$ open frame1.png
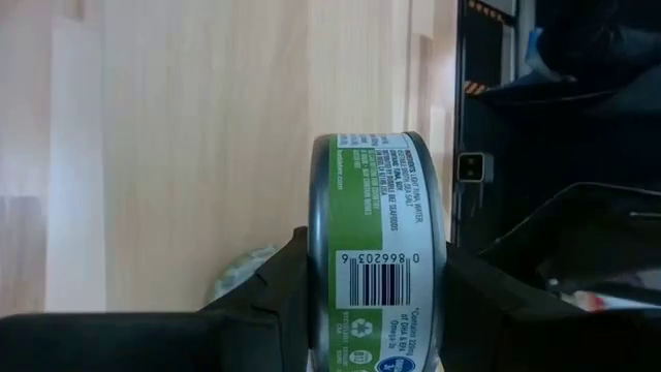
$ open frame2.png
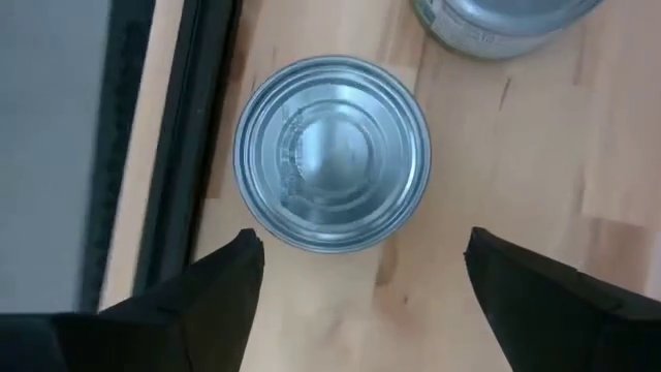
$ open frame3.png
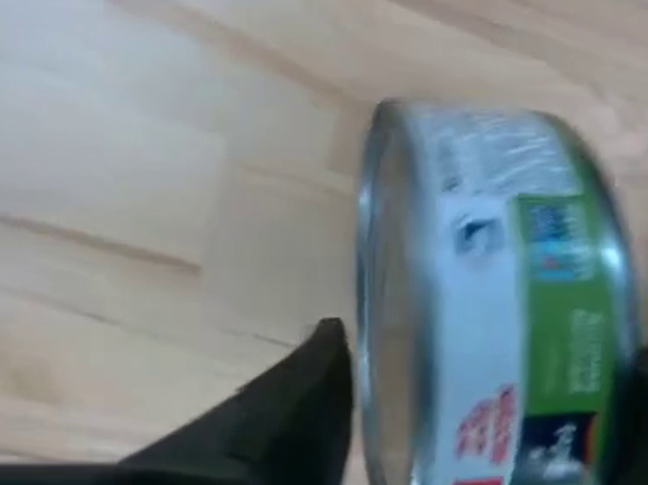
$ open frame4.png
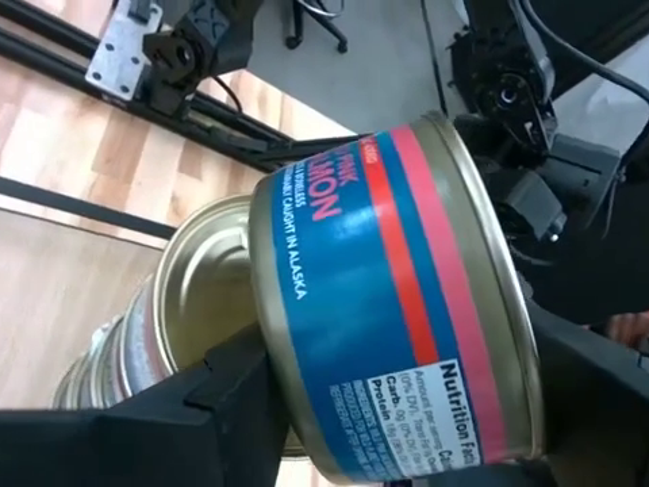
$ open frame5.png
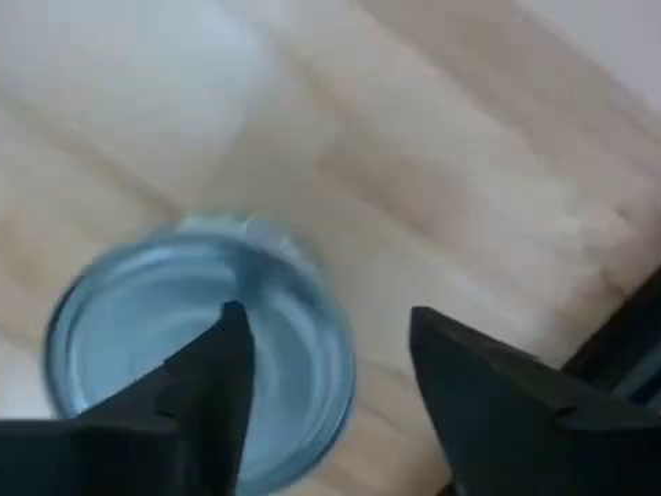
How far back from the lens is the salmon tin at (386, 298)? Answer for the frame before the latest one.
7.4 cm
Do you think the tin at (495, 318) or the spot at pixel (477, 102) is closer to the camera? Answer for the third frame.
The tin at (495, 318)
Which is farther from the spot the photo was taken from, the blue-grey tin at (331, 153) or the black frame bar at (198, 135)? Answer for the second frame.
The black frame bar
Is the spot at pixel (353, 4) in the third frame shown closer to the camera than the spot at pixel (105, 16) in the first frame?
Yep
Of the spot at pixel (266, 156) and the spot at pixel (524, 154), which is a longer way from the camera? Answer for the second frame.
The spot at pixel (524, 154)
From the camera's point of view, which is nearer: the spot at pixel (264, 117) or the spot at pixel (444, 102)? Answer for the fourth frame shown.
The spot at pixel (264, 117)
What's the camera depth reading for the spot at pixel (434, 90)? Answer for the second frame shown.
17.1 cm
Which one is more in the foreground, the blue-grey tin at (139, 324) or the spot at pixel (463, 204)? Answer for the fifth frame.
The blue-grey tin at (139, 324)
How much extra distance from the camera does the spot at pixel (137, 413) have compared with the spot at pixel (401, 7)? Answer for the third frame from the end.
3.7 cm
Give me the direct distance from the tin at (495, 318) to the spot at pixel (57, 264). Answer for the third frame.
12.1 cm
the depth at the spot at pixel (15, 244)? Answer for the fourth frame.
29.1 cm
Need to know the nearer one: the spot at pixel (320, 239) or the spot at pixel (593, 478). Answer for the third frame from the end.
The spot at pixel (593, 478)
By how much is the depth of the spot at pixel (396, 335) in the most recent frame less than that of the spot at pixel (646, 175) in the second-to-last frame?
43.3 cm
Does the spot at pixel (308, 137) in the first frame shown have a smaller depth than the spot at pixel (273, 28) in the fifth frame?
Nope
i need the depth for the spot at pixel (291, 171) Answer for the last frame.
13.1 cm
